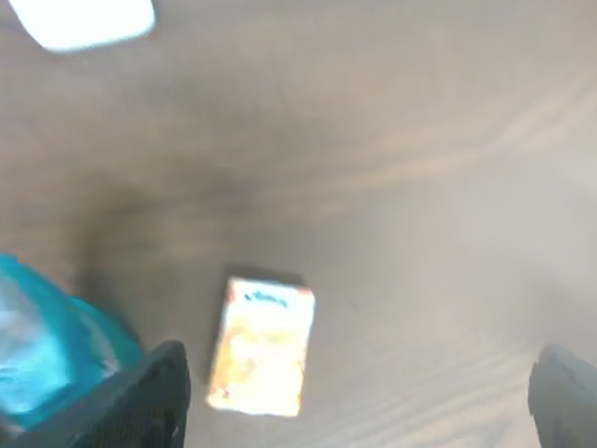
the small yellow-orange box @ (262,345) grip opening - 2.1 inches.
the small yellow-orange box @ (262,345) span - 3.7 inches.
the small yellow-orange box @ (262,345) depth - 11.3 inches.
